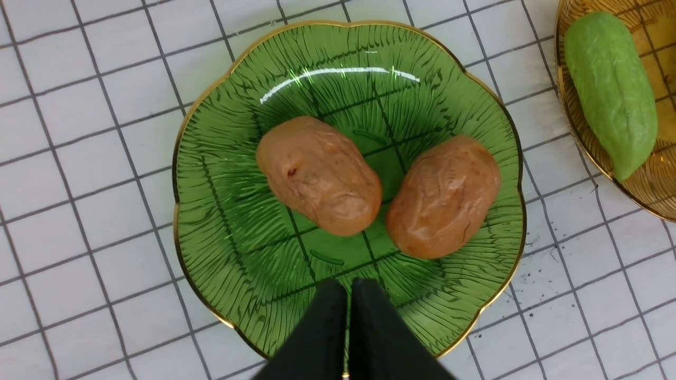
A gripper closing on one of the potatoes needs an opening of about six centimetres.
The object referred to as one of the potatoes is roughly nine centimetres long.
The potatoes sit thirty centimetres from the camera.
